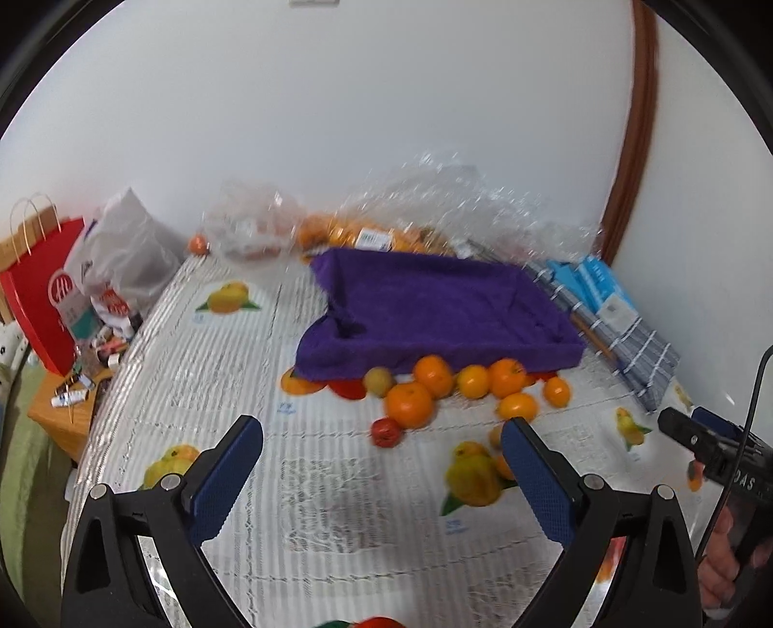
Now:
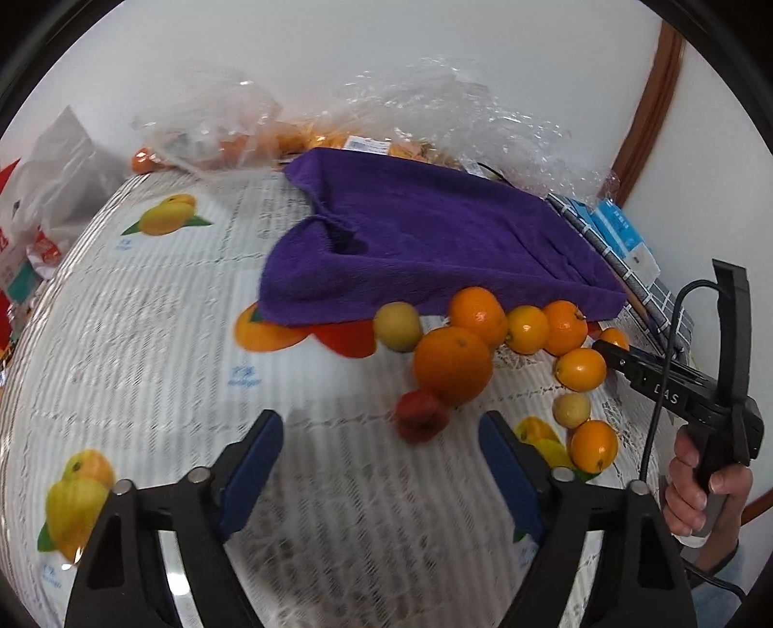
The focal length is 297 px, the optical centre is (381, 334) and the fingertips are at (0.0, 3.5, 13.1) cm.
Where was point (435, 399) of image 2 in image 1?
[392, 424]
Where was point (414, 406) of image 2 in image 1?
[378, 428]
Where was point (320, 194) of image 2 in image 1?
[334, 293]
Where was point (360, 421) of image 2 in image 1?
[351, 434]
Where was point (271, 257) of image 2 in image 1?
[302, 340]
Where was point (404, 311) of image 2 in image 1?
[381, 374]
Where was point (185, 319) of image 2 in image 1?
[249, 373]
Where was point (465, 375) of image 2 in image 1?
[410, 411]
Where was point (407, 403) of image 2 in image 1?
[376, 424]
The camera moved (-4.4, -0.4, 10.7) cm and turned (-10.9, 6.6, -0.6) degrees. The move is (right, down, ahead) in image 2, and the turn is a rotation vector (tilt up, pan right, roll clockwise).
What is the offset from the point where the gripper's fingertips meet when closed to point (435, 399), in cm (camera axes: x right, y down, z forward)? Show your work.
In image 1: (392, 424)
Lens distortion: small
Without the rotation = (392, 424) rotated by (10.9, -6.6, 0.6) degrees = (357, 365)
Shift in x = 357 − 435 = -78 px
Pixels from centre = 357 − 381 = -24 px
Depth = (focal length × move right − pixels from centre × move ahead) / shift = (297 × (-4.4) − (-24) × 10.7) / (-78) = (-1306.8 − (-256.8)) / (-78) = -1050 / (-78) = 13.5 cm
Right of the camera = (x − centre x) × depth / focal length = (435 − 381) × 13.5 / 297 = 2.5 cm
Down from the camera = (y − centre y) × depth / focal length = (399 − 334) × 13.5 / 297 = 3.0 cm
From the fingertips = (right, down, depth) − fingertips = (2.5, 3.0, 13.5) − (0.0, 3.5, 13.1) = (2.5, -0.5, 0.4) cm
Would closing now pinch that exact spot? maybe
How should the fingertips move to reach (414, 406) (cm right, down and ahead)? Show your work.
In image 1: (378, 428)
Lens distortion: small
Without the rotation = (378, 428) rotated by (10.9, -6.6, 0.6) degrees = (344, 369)
Shift in x = 344 − 414 = -70 px
Pixels from centre = 344 − 381 = -37 px
Depth = (focal length × move right − pixels from centre × move ahead) / shift = (297 × (-4.4) − (-37) × 10.7) / (-70) = (-1306.8 − (-395.9)) / (-70) = -910.9 / (-70) = 13.0 cm
Right of the camera = (x − centre x) × depth / focal length = (414 − 381) × 13.0 / 297 = 1.4 cm
Down from the camera = (y − centre y) × depth / focal length = (406 − 334) × 13.0 / 297 = 3.2 cm
From the fingertips = (right, down, depth) − fingertips = (1.4, 3.2, 13.0) − (0.0, 3.5, 13.1) = (1.4, -0.3, -0.1) cm
Would closing now pinch that exact spot? yes
